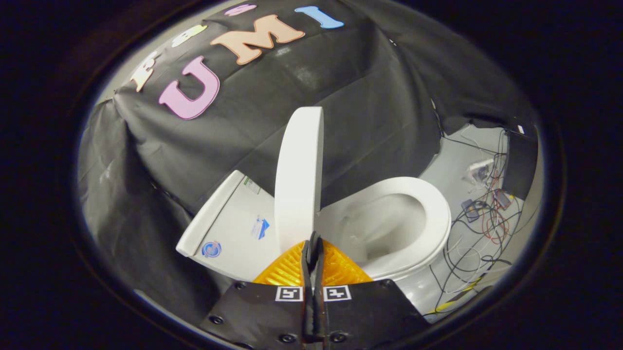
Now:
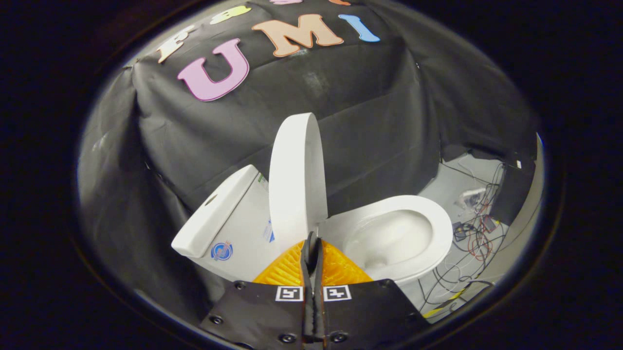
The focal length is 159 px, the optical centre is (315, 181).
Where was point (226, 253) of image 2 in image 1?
[215, 250]
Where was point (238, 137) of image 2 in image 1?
[226, 146]
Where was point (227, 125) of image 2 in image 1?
[214, 137]
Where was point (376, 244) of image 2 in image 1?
[374, 233]
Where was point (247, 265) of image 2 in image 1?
[235, 261]
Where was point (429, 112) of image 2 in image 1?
[416, 86]
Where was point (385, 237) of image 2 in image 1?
[382, 225]
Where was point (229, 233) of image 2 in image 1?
[216, 233]
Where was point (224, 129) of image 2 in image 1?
[212, 140]
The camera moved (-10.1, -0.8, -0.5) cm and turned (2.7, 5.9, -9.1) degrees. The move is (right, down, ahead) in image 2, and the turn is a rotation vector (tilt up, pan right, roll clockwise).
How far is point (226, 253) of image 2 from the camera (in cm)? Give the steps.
In image 1: (215, 250)
Lens distortion: too large to triangulate
Depth by eye ≈ 23.7 cm
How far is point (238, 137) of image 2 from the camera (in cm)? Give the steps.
In image 1: (226, 146)
Lens distortion: too large to triangulate
Depth by eye ≈ 57.0 cm
